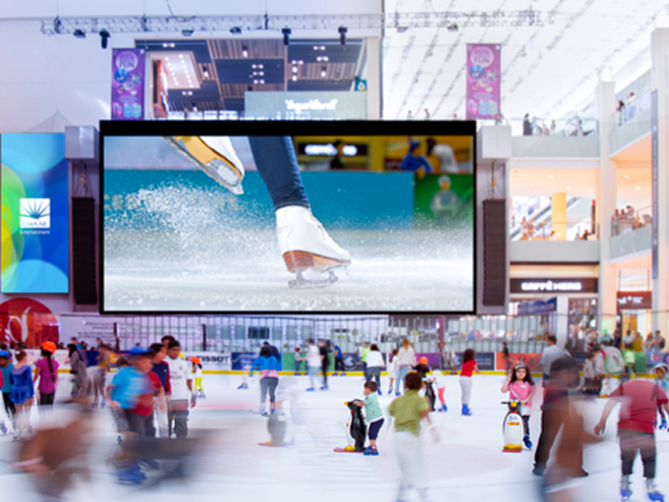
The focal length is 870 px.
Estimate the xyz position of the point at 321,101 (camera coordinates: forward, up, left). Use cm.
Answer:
(2653, 459, 41)

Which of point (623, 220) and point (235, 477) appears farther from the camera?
point (623, 220)

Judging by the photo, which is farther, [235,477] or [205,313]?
[205,313]

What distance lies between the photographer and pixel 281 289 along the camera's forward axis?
2427cm

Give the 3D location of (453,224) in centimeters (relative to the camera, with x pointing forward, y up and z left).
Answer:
(2490, 76, -337)

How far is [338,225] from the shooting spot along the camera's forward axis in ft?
79.8

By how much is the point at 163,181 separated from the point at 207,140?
1717 mm

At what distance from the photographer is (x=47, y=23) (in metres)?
30.3

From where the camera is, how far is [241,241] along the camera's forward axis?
24062 millimetres

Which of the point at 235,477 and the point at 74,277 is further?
the point at 74,277

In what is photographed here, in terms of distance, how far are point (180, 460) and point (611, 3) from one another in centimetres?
3223

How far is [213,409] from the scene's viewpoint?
1668 cm

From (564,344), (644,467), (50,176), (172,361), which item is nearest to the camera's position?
(644,467)

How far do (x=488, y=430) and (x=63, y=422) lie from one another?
1050cm

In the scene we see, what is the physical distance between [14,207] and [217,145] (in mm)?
9005

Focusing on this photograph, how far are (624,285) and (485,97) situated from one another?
38.4 m

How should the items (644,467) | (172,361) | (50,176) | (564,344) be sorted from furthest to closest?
1. (50,176)
2. (564,344)
3. (172,361)
4. (644,467)

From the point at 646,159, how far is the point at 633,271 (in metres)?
20.2

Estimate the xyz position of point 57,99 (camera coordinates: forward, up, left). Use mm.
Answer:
(30510, 5418, 9900)

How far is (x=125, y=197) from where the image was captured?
24663mm

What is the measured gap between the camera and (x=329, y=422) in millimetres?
15286

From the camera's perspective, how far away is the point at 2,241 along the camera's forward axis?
95.7 ft

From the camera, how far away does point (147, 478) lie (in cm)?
789
